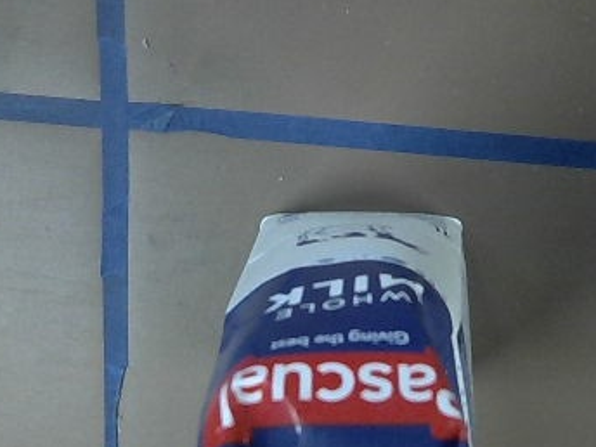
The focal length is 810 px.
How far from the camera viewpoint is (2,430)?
0.342 metres

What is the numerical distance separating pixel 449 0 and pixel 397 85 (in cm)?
3.3

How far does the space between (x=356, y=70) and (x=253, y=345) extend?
0.153m

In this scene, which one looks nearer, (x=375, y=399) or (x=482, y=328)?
(x=375, y=399)

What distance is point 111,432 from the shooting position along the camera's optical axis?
33.7 centimetres

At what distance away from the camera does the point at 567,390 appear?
1.018 feet

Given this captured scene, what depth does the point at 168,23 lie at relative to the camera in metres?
0.289

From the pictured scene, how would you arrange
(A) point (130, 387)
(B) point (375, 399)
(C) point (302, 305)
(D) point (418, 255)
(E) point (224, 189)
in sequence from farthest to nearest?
1. (A) point (130, 387)
2. (E) point (224, 189)
3. (D) point (418, 255)
4. (C) point (302, 305)
5. (B) point (375, 399)

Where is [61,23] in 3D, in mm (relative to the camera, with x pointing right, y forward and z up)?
(-83, 293, 70)

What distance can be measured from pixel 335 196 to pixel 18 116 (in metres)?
0.120

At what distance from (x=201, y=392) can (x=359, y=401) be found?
0.198 meters

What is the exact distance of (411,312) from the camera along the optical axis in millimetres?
161

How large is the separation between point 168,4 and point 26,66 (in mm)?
57

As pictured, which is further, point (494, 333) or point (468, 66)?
point (494, 333)

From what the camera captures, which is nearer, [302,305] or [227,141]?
[302,305]

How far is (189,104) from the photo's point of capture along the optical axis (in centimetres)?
29.6

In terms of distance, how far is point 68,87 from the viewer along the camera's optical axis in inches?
11.78

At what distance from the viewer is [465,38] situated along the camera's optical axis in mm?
280

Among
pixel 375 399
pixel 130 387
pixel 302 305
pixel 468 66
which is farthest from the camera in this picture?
pixel 130 387

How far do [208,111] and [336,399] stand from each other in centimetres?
17.6

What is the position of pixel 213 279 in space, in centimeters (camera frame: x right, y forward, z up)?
(-3.2, 31.3, -2.2)

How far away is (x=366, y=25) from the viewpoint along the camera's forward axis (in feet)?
0.925

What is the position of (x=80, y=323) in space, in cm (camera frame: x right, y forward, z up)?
(-8.6, 32.4, -4.0)
